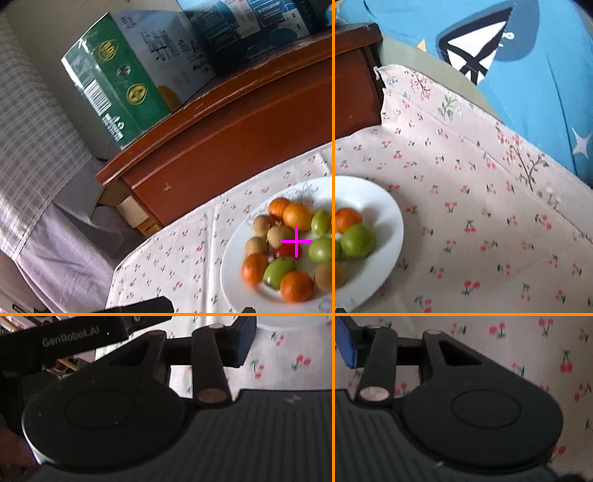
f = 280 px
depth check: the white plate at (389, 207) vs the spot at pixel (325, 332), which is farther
white plate at (389, 207)

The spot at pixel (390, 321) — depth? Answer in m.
0.205

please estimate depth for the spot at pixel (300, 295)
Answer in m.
0.235

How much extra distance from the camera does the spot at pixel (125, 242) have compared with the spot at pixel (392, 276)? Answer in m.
0.365

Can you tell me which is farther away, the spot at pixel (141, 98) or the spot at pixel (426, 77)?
spot at pixel (141, 98)

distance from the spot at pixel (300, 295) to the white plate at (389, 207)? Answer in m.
0.128

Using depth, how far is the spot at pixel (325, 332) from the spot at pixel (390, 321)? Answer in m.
0.054

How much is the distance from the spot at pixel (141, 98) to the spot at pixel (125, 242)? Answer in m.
0.412

